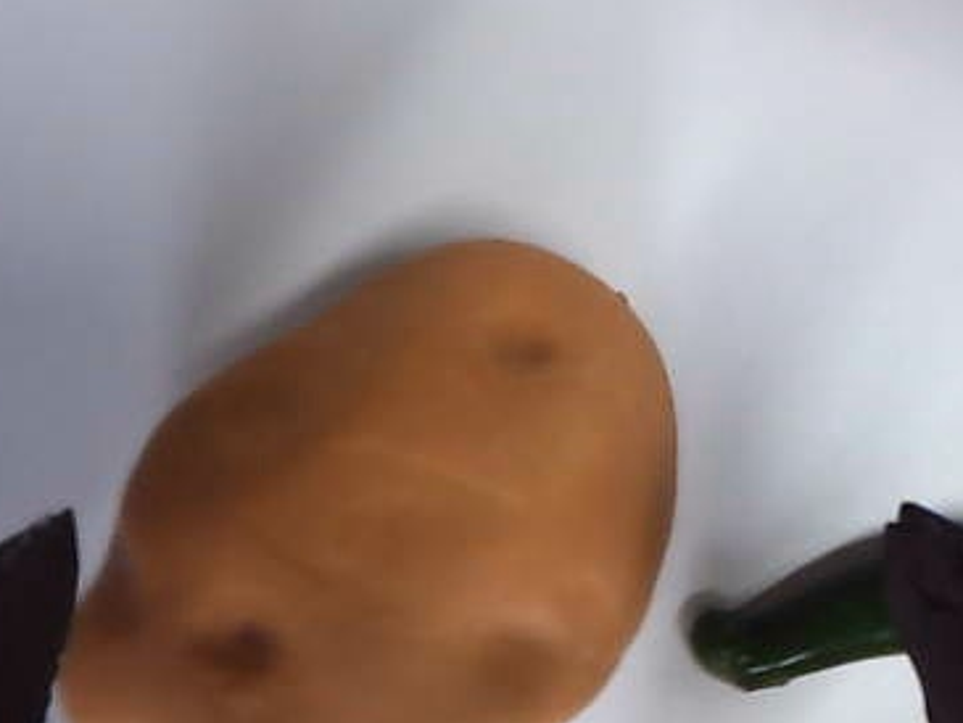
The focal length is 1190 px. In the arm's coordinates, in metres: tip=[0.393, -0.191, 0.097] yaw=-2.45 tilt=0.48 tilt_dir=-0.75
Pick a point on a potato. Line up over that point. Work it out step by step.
Potato: at (375, 539)
Where the gripper would land: (492, 542)
Error right in the image ≈ -0.014 m
Error up in the image ≈ 0.000 m
Image right, in the arm's axes = (cos(yaw), sin(yaw)) = (cos(-2.45), sin(-2.45)) = (-0.770, -0.638)
Image up, in the arm's axes = (-sin(yaw), cos(yaw)) = (0.638, -0.770)
Move = error right · image right + error up · image up = -0.014 · (-0.770, -0.638) + 0.000 · (0.638, -0.770) = (0.011, 0.009) m
Goal = tip + move = (0.393, -0.191) + (0.011, 0.009) = (0.404, -0.182) m
Distance to move = √(0.011² + 0.009²) = 0.014 m
Lined up already (within 0.02 m)? 0.014 < 0.02, so yes
